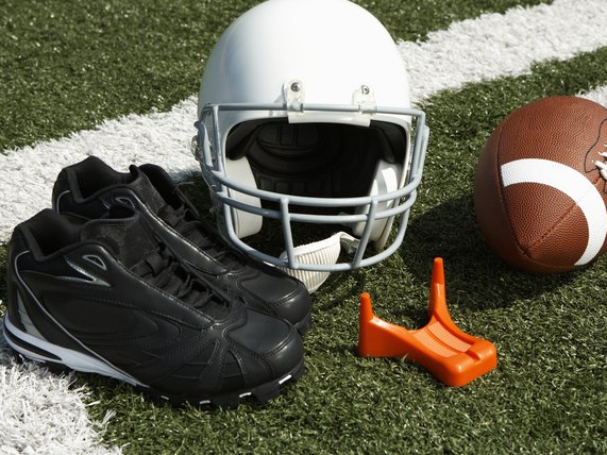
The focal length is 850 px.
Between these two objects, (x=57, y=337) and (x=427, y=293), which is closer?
(x=57, y=337)

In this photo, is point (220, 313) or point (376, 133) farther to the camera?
point (376, 133)

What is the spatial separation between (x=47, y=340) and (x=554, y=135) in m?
1.44

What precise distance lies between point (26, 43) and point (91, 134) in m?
0.85

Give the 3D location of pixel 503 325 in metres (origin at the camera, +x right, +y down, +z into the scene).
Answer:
(0.53, 0.26, 2.26)

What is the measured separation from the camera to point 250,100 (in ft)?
7.44

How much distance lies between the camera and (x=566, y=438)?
1898mm

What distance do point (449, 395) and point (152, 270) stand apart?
0.77 meters

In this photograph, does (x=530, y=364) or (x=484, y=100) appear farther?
(x=484, y=100)

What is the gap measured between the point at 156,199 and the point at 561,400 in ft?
3.68

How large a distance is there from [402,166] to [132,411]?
1.00 metres

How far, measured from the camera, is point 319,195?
261 centimetres

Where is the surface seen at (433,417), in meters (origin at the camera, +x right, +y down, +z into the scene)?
(0.30, 0.44, 1.94)

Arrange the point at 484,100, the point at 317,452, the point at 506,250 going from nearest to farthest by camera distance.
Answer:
the point at 317,452
the point at 506,250
the point at 484,100

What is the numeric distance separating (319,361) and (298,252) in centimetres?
30

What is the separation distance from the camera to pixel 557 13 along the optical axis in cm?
406

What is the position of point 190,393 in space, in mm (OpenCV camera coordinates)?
(-259, 382, 1960)

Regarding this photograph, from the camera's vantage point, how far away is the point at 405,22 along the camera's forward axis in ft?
12.7

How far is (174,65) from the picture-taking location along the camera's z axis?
3.57 metres

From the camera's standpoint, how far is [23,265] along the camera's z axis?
199cm

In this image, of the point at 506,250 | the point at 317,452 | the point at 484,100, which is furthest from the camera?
the point at 484,100

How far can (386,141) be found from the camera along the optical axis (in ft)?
7.82

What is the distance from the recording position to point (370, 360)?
2128 millimetres
